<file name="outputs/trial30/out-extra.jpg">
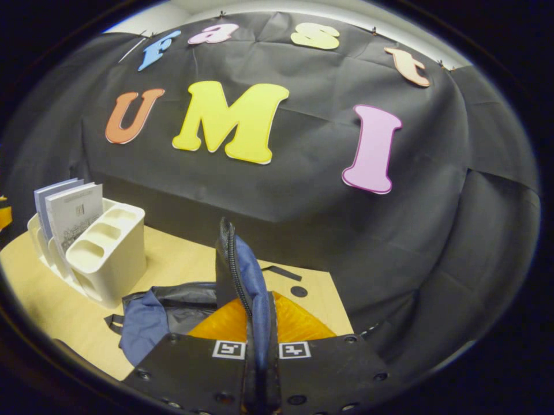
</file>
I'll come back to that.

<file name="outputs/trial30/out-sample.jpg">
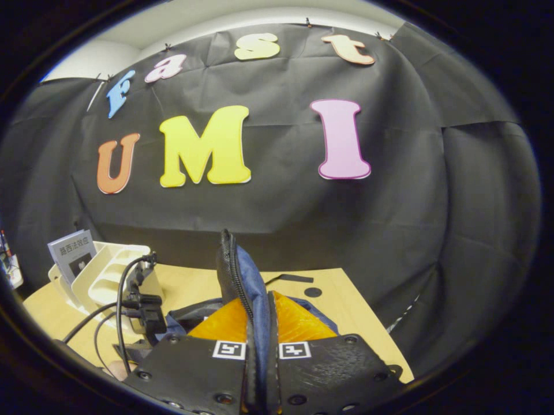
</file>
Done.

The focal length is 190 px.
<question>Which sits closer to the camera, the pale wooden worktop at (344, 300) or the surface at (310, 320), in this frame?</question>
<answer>surface at (310, 320)</answer>
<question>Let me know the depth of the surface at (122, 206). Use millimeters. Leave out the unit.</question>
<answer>627</answer>
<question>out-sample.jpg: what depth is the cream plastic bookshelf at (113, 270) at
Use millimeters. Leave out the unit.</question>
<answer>306</answer>
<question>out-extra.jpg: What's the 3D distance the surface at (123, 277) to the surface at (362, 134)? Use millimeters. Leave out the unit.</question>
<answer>747</answer>
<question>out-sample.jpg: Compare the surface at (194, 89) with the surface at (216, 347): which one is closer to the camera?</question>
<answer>surface at (216, 347)</answer>
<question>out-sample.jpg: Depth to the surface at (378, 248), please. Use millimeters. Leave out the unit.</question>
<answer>588</answer>
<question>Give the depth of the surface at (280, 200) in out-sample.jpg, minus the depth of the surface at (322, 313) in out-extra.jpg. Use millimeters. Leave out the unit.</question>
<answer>143</answer>
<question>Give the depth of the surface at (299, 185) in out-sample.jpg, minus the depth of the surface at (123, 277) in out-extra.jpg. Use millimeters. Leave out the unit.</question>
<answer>287</answer>
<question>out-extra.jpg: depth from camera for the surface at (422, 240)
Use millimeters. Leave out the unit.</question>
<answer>516</answer>
